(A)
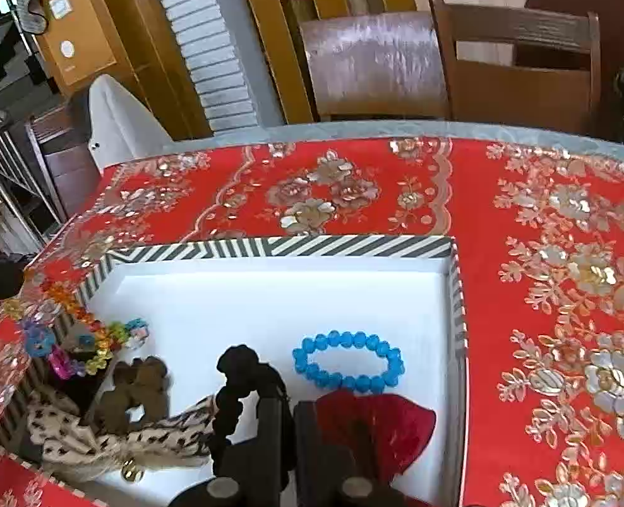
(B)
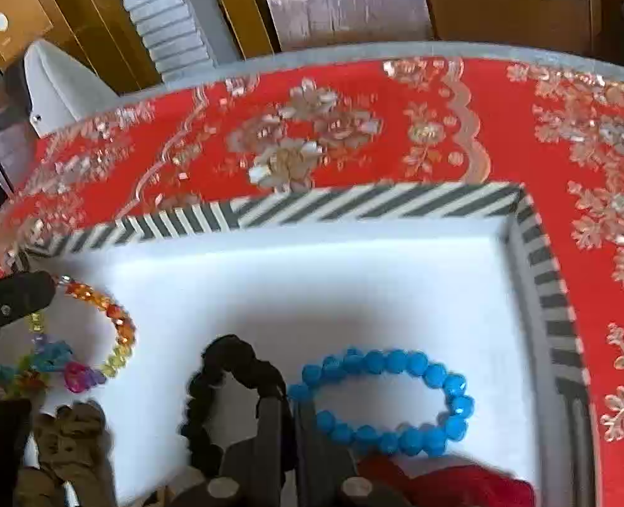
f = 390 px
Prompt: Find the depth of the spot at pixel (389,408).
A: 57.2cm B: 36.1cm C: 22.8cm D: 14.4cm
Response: D

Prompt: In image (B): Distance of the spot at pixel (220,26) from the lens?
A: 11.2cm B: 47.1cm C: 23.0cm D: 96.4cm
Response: D

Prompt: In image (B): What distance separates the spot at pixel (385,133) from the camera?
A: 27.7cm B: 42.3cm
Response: A

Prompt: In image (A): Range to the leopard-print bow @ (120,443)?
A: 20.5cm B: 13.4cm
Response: A

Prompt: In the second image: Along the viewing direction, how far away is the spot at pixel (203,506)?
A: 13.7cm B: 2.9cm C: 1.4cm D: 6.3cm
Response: D

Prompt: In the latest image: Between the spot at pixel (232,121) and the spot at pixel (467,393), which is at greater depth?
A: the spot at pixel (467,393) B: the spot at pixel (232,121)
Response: B

